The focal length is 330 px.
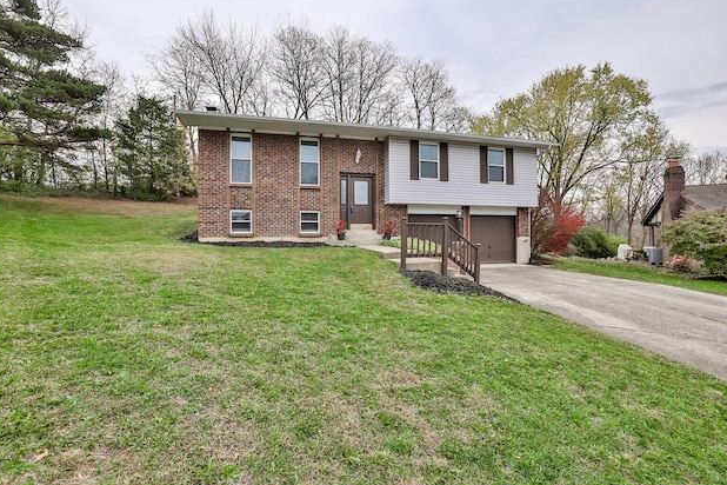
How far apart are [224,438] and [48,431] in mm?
959

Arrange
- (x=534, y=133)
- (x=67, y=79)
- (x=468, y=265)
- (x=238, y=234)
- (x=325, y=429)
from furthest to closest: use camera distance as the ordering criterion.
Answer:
(x=534, y=133) → (x=67, y=79) → (x=238, y=234) → (x=468, y=265) → (x=325, y=429)

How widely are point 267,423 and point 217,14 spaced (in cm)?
2496

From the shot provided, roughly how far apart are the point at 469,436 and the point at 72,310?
397 cm

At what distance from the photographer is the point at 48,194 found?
56.0 ft

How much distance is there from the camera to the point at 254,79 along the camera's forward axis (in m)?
21.6

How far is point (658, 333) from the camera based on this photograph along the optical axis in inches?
185

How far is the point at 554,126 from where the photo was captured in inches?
751

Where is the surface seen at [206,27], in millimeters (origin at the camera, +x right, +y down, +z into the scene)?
(-9627, -13130, 20479)

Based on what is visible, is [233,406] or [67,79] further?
[67,79]

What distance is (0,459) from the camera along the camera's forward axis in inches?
64.4

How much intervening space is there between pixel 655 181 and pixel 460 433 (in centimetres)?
3061

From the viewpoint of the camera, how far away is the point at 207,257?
6.89 metres

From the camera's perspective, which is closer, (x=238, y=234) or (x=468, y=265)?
(x=468, y=265)

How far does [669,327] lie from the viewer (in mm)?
4990

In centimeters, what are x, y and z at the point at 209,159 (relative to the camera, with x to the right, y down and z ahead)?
(-480, -259, 1041)

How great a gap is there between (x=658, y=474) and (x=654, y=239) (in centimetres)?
2335

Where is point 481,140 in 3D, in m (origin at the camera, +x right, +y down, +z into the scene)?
(4.29, -3.70, 12.26)

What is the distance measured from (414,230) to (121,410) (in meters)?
6.42

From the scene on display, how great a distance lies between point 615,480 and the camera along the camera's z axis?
1.90 meters

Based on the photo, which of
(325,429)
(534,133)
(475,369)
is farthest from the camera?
(534,133)

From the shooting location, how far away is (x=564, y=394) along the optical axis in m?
2.72

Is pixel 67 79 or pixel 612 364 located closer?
pixel 612 364
